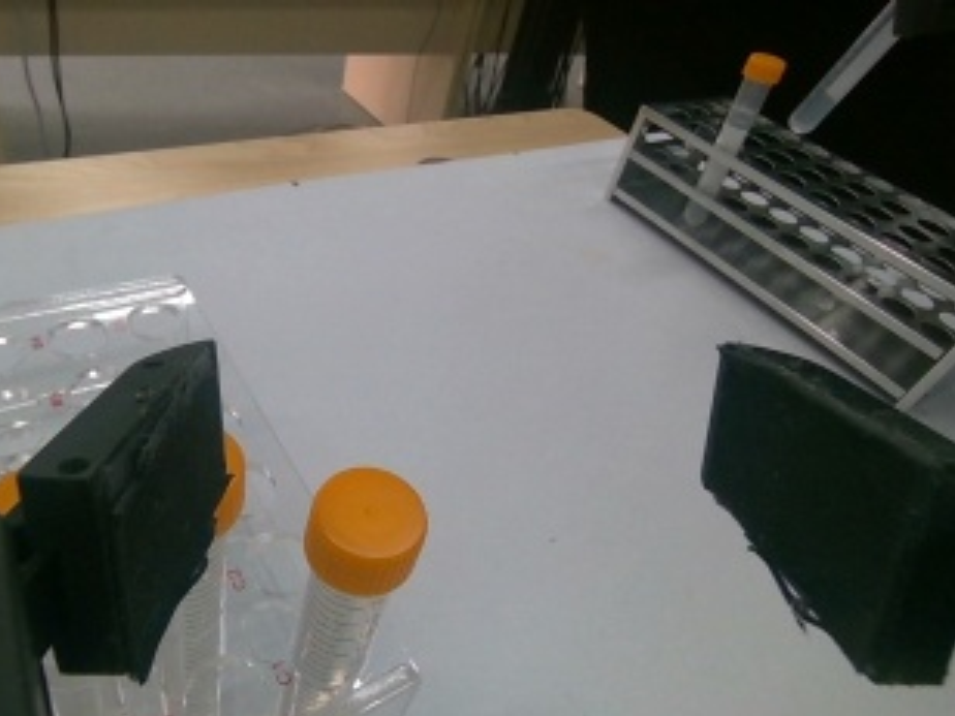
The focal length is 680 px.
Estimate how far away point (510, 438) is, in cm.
30.8
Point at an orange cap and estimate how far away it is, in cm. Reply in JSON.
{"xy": [367, 525], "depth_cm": 11.6}
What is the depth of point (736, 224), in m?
0.431
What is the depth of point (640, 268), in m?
0.445
